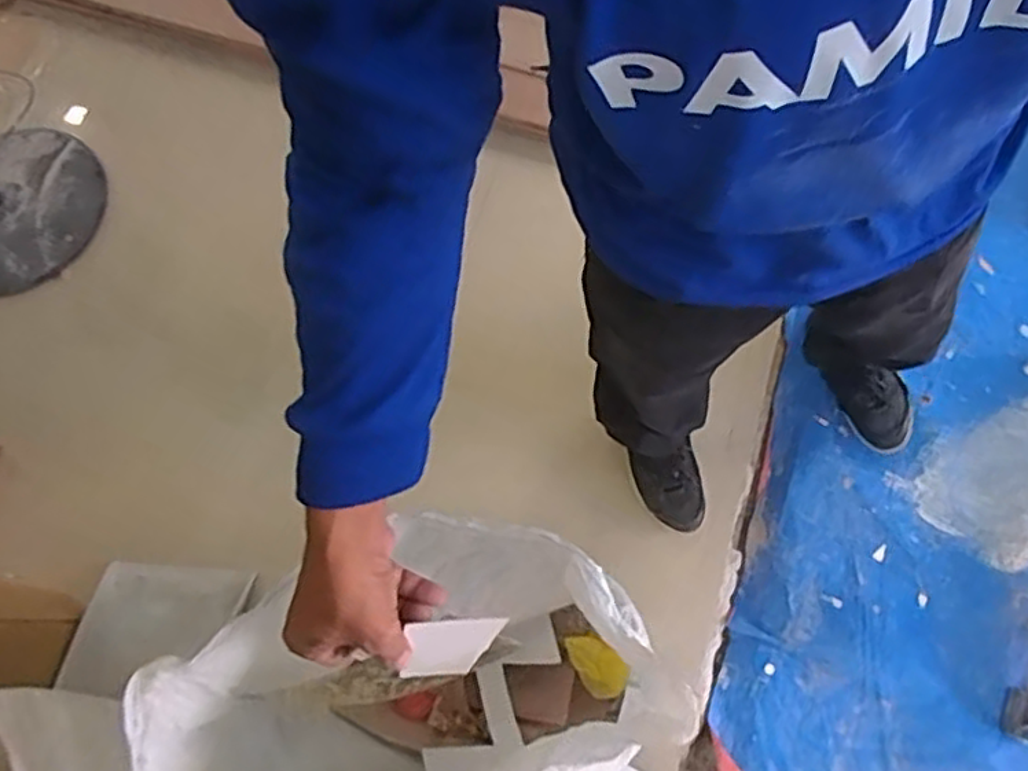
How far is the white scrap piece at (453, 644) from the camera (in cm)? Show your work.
Edges: (403, 628), (508, 622)
Physical size ≈ 7.9 cm
Size in the image = √((508 − 403)² + (628 − 622)²) = 105 px
Focal length ≈ 800 px
Distance = focal length × physical size / size in the image = 800 × 7.9 / 105 = 60.2 cm
